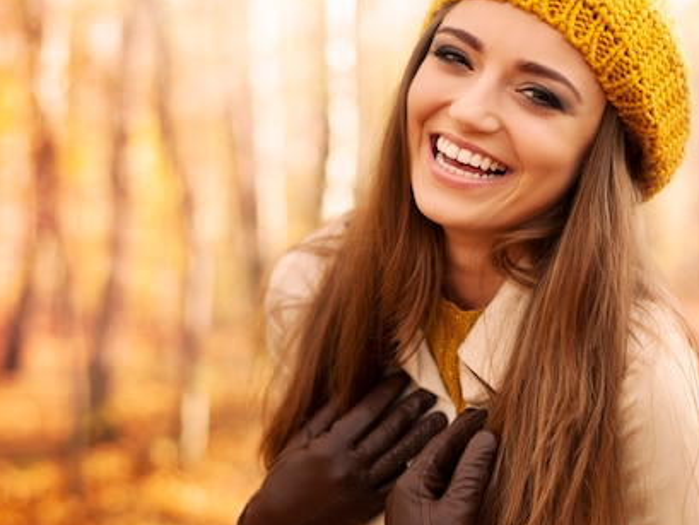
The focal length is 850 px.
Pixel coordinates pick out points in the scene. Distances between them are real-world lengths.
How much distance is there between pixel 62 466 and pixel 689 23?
3.90 meters

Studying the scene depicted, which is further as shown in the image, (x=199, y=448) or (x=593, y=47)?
(x=199, y=448)

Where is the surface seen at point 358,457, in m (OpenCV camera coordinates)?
(0.02, 0.35, 1.53)

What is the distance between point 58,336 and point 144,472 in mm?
857

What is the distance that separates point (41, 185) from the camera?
14.1 ft

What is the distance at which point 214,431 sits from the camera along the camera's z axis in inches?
181

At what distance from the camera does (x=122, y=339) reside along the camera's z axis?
14.7 feet

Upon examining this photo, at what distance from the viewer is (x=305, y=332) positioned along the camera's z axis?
6.03ft

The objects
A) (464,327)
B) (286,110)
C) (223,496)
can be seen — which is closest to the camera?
(464,327)

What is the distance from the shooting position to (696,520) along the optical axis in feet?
4.43

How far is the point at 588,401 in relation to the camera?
1402 millimetres

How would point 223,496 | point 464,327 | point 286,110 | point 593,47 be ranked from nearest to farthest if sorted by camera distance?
1. point 593,47
2. point 464,327
3. point 223,496
4. point 286,110

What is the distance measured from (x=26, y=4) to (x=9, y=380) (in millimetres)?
1841

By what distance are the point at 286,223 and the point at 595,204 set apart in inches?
159

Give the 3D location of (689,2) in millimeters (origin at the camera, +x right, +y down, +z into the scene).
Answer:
(1775, -1358, 4302)

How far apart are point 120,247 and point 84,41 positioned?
1.02 meters

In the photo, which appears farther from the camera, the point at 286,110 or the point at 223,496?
the point at 286,110

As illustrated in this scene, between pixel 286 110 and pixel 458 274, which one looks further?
pixel 286 110

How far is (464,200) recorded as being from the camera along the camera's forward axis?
151 centimetres

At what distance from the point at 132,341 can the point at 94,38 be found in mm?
1545

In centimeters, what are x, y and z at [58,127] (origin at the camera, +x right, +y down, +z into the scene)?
(-142, -66, 427)

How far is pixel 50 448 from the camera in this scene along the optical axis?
13.9ft

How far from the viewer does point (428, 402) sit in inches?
64.7
